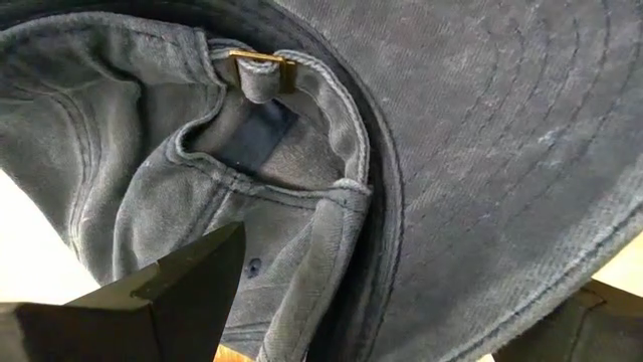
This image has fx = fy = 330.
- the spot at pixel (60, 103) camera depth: 5 in
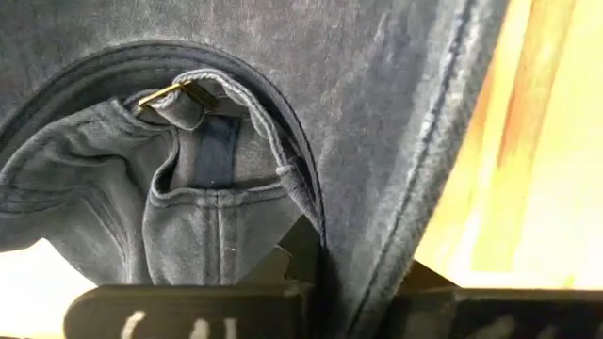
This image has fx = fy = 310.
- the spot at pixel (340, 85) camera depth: 3 in
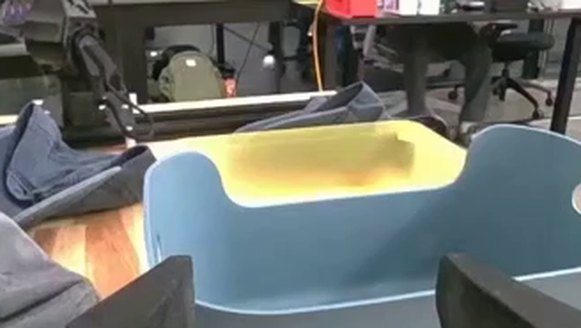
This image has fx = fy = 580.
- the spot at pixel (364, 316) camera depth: 8 in
